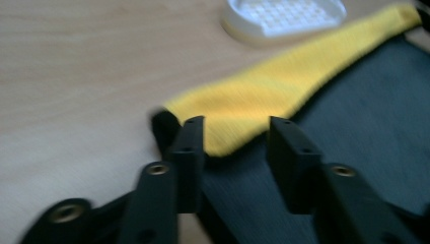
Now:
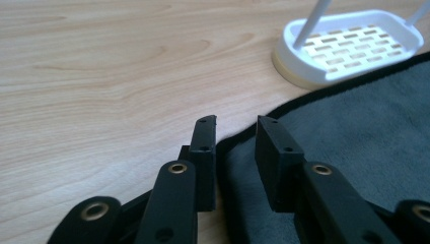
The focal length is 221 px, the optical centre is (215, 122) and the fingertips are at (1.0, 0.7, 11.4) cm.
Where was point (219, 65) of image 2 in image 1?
[174, 25]
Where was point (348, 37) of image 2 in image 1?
[286, 5]
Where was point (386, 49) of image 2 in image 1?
[317, 15]
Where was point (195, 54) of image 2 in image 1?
[152, 15]
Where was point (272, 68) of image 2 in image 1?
[221, 29]
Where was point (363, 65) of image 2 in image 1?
[298, 26]
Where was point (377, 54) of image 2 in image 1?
[310, 19]
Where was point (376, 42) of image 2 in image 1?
[309, 10]
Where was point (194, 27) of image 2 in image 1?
out of view
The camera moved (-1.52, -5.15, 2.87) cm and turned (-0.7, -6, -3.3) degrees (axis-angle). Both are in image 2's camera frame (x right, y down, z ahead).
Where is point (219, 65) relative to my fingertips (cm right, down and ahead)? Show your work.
Match in image 1: (174, 25)
Lens distortion: small
Corrected for the turn = (174, 25) rotated by (0.7, 6, 3.3) degrees = (203, 21)
Disparity in y = 21 - 65 = -44 px
Pixels from centre = 21 - 122 = -101 px
Depth = (focal length * move down - pixels from centre * move ahead) / disparity = (221 * (-5.15) - (-101) * 2.87) / (-44) = (-1138.15 - (-289.87)) / (-44) = -848.28 / (-44) = 19.3 cm
Right of the camera = (x - centre x) * depth / focal length = (219 - 215) * 19.3 / 221 = 0.3 cm
Down from the camera = (y - centre y) * depth / focal length = (65 - 122) * 19.3 / 221 = -5.0 cm
From the fingertips = (right, down, depth) - fingertips = (0.3, -5.0, 19.3) - (1.0, 0.7, 11.4) = (-0.7, -5.7, 7.9) cm
Between the fingers? no
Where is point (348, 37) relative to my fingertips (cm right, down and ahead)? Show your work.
Match in image 1: (286, 5)
Lens distortion: small
Corrected for the turn = (286, 5) rotated by (0.7, 6, 3.3) degrees = (320, 2)
Disparity in y = 2 - 37 = -35 px
Pixels from centre = 2 - 122 = -120 px
Depth = (focal length * move down - pixels from centre * move ahead) / disparity = (221 * (-5.15) - (-120) * 2.87) / (-35) = (-1138.15 - (-344.4)) / (-35) = -793.75 / (-35) = 22.7 cm
Right of the camera ≈ 13.8 cm
Down from the camera ≈ -8.8 cm
From the fingertips = (right, down, depth) - fingertips = (13.8, -8.8, 22.7) - (1.0, 0.7, 11.4) = (12.8, -9.5, 11.3) cm
Between the fingers? no
